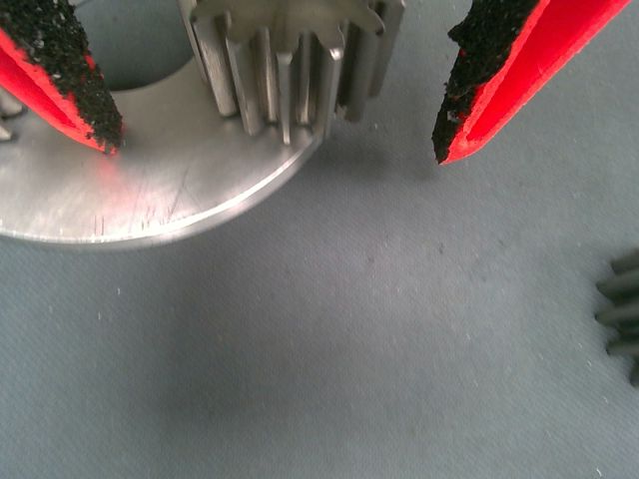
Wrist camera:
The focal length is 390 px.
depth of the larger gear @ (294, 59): 75mm
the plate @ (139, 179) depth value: 99mm
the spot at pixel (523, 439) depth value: 91mm
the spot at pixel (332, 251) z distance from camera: 104mm
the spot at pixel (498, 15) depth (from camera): 64mm
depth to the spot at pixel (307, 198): 109mm
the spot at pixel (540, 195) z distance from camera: 113mm
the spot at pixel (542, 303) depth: 102mm
